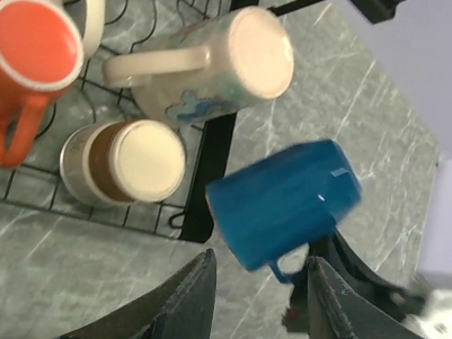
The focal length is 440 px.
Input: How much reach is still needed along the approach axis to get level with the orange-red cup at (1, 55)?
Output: 148 mm
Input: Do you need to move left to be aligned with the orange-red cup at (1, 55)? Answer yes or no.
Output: Yes
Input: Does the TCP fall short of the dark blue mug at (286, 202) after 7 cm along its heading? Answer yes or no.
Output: Yes
